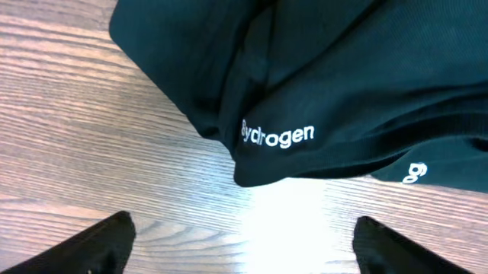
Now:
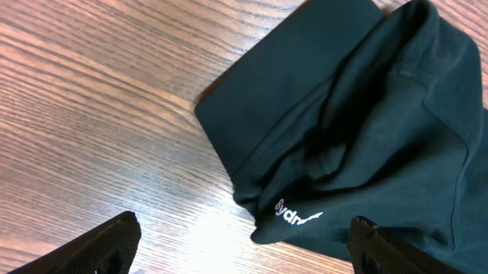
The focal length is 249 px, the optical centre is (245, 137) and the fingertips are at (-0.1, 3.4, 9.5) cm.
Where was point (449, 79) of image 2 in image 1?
out of view
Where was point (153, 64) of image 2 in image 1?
[77, 2]
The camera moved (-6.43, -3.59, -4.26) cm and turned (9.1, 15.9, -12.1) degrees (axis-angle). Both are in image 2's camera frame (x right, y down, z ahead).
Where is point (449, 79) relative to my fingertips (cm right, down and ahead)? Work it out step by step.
Same point in image 1: out of view, so can't triangulate
Depth by eye ≈ 19.3 cm
Right of the camera ≈ 16.1 cm
Down from the camera ≈ -4.6 cm
Offset = (right, down, depth) - fingertips = (16.1, -4.6, 19.3) - (-0.1, 3.4, 9.5) = (16.2, -8.0, 9.8) cm
Between the fingers? no
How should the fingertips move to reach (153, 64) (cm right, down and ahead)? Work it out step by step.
Same point in image 1: (77, 2)
Lens distortion: small
Without the rotation = (77, 2) rotated by (-9.1, -15.9, 12.1) degrees = (12, -19)
Disparity in x = 12 - 153 = -141 px
Pixels from centre = 12 - 245 = -233 px
Depth = (focal length * move right - pixels from centre * move ahead) / disparity = (249 * (-6.43) - (-233) * (-4.26)) / (-141) = (-1601.07 - 992.58) / (-141) = -2593.65 / (-141) = 18.4 cm
Right of the camera = (x - centre x) * depth / focal length = (153 - 245) * 18.4 / 249 = -6.8 cm
Down from the camera = (y - centre y) * depth / focal length = (64 - 137) * 18.4 / 249 = -5.4 cm
Offset = (right, down, depth) - fingertips = (-6.8, -5.4, 18.4) - (-0.1, 3.4, 9.5) = (-6.7, -8.8, 8.9) cm
Between the fingers? no
